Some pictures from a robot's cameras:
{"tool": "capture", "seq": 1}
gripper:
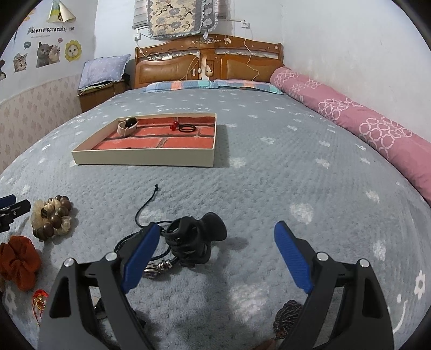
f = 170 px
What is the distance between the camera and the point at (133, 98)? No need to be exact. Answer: The point at (133, 98) sits about 1.0 m away.
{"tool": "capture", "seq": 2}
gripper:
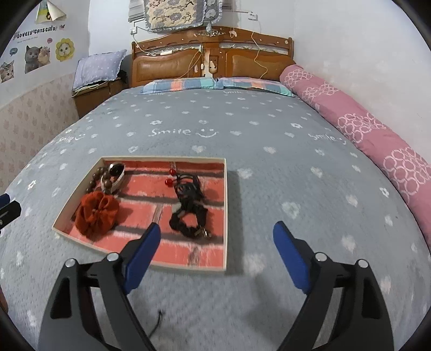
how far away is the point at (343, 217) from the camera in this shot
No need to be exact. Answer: I'd say 0.3 m.
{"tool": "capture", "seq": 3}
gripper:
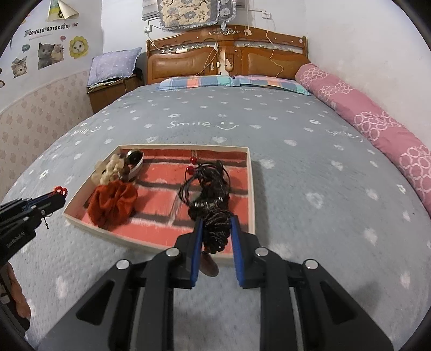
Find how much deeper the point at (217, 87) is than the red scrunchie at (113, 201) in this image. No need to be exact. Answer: Looks like 0.9 m.
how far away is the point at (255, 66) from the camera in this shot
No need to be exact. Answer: It's roughly 1.4 m from the lens.
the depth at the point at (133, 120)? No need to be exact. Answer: Around 0.6 m.
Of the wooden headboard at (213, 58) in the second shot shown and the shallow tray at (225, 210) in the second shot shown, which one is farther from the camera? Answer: I'd go with the wooden headboard.
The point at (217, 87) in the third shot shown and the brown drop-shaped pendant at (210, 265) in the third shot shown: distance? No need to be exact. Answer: I get 1.2 m.
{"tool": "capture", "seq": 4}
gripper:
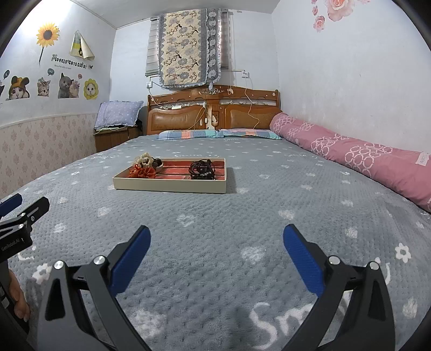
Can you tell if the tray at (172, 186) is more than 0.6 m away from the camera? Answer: No.
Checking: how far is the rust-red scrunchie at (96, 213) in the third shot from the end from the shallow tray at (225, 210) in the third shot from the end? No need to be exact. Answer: 0.2 m
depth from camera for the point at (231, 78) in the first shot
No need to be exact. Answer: Roughly 1.6 m.
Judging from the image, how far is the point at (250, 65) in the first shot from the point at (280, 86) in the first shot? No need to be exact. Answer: roughly 0.5 m
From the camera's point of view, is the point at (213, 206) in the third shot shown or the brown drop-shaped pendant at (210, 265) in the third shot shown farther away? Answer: The farther one is the point at (213, 206) in the third shot shown.
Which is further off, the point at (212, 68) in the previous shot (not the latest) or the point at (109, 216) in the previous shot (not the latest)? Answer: The point at (212, 68) in the previous shot (not the latest), by depth.
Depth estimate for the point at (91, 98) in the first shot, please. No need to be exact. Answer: Approximately 1.4 m.
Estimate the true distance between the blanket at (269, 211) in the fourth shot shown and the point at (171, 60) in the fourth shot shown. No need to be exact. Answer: It comes to 2.3 m.
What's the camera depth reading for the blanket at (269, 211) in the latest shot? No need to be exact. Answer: The blanket at (269, 211) in the latest shot sits about 0.3 m away.
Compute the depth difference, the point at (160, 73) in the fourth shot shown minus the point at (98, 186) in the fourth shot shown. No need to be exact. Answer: by 1.4 m
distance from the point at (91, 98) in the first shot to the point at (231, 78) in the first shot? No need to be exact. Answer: Close to 1.7 m.
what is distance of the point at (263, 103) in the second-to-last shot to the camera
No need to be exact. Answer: It's about 0.8 m away.
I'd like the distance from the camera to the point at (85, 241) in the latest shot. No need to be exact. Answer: Maybe 0.2 m.
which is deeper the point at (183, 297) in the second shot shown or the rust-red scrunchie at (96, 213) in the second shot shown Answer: I think the rust-red scrunchie at (96, 213) in the second shot shown.
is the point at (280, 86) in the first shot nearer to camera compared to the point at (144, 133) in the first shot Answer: No.
